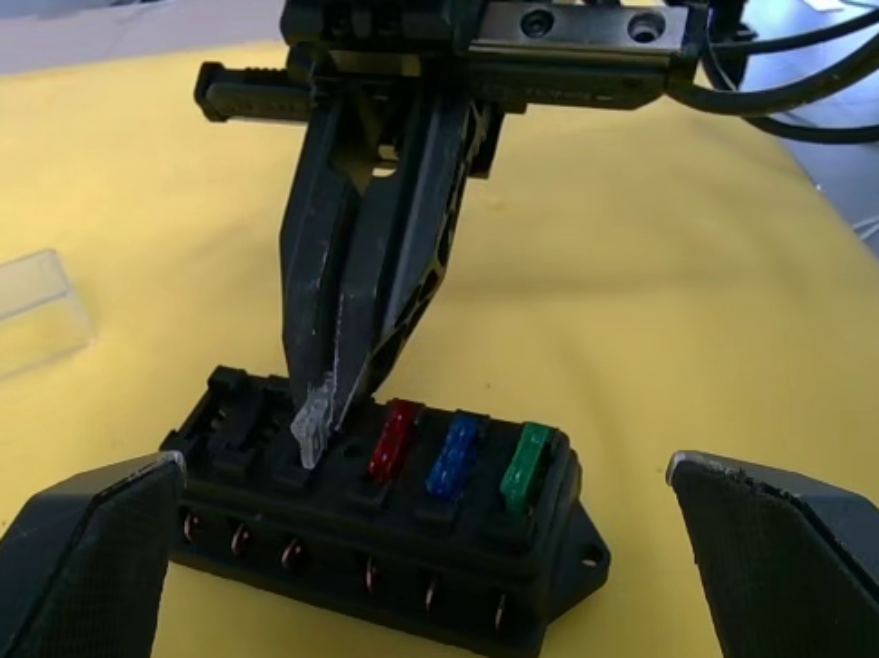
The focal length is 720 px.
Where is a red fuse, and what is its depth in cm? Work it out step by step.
Position in the image: (389, 452)
Edge pixels: (379, 483), (407, 401)
Span in pixels = √((407 − 379)² + (483 − 401)²) = 87 px
Actual span ≈ 1.9 cm
Distance = focal length × actual span / span in pixels = 720 × 1.9 / 87 = 15.7 cm
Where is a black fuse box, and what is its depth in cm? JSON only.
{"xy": [465, 573], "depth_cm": 13.6}
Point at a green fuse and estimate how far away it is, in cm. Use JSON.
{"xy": [518, 479], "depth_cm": 13.6}
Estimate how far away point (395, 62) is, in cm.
14.8
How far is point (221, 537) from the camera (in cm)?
16.2
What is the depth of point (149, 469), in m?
0.091
